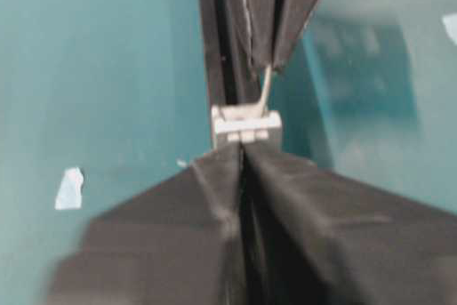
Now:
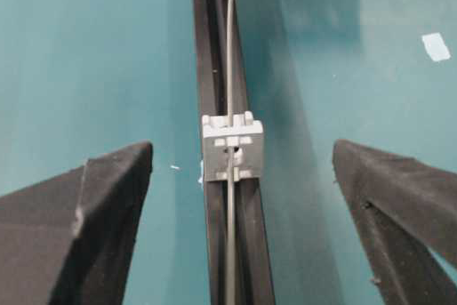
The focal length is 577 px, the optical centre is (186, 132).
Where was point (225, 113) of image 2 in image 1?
[236, 102]
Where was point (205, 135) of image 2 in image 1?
[218, 130]
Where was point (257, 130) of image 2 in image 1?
[274, 123]
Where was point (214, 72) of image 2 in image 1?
[223, 59]
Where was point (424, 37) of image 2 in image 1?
[445, 19]
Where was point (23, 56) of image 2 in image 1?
[17, 46]
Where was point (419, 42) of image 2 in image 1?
[439, 24]
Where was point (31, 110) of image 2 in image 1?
[27, 104]
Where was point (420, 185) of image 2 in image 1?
on the gripper
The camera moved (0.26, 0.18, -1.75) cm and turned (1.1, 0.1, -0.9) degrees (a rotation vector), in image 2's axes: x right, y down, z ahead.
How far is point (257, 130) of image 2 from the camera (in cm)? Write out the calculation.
In image 1: (274, 123)
Lens distortion: small
Corrected for the turn = (274, 123) rotated by (-1.1, -0.1, 0.9) degrees = (273, 135)
Disparity in x = 273 - 257 = 16 px
Pixels from centre = 273 - 186 = 87 px
Depth = (focal length · move right - pixels from centre · move ahead) / disparity = (577 · 0.26 - 87 · (-1.75)) / 16 = (150.02 - (-152.25)) / 16 = 302.27 / 16 = 18.9 cm
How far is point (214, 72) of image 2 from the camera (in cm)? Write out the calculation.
In image 1: (223, 59)
Lens distortion: small
Corrected for the turn = (223, 59) rotated by (-1.1, -0.1, 0.9) degrees = (223, 71)
Disparity in x = 223 - 214 = 9 px, too small to triangulate
Depth by eye ≈ 23.6 cm
